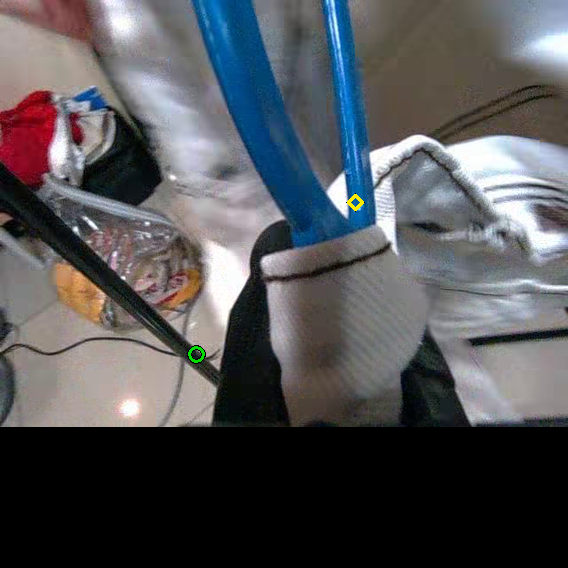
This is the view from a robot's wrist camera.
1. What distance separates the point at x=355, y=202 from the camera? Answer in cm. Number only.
7.0
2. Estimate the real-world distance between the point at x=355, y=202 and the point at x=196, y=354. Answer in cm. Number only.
59.5
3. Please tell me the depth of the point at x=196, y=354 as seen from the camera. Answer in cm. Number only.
59.4
